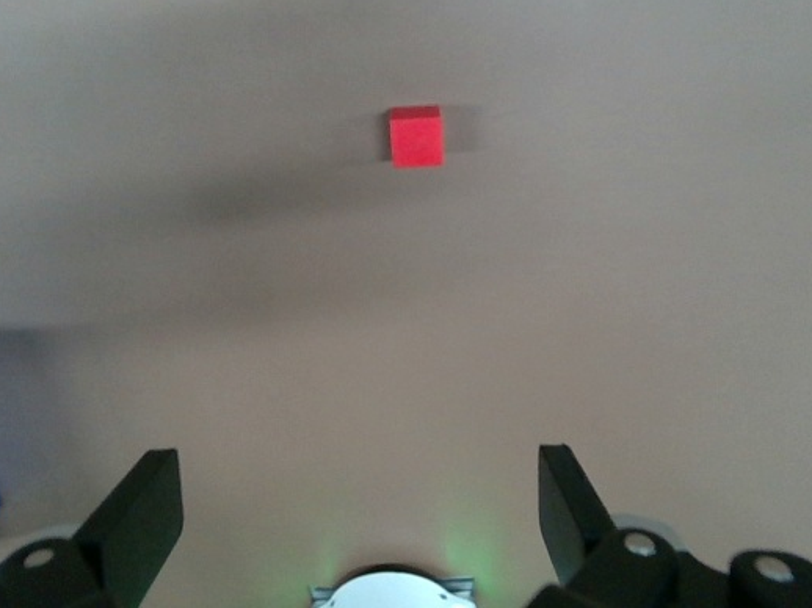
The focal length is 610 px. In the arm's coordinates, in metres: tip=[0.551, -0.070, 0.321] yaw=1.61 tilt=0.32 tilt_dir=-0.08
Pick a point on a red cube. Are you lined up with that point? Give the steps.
Red cube: at (416, 141)
Spot straight below the gripper: (395, 146)
Gap right in the picture ≈ 0.015 m
Gap up in the picture ≈ 0.003 m
Picture right, in the arm's axes = (cos(yaw), sin(yaw)) = (cos(1.61), sin(1.61)) = (-0.039, 0.999)
Picture up, in the arm's axes = (-sin(yaw), cos(yaw)) = (-0.999, -0.039)
Move = gap right · picture right + gap up · picture up = 0.015 · (-0.039, 0.999) + 0.003 · (-0.999, -0.039) = (-0.004, 0.015) m
Goal = tip + move = (0.551, -0.070) + (-0.004, 0.015) = (0.547, -0.055) m
Length of the move = √((-0.004)² + 0.015²) = 0.016 m
Lined up (within 0.02 m)? 0.016 < 0.02, so yes
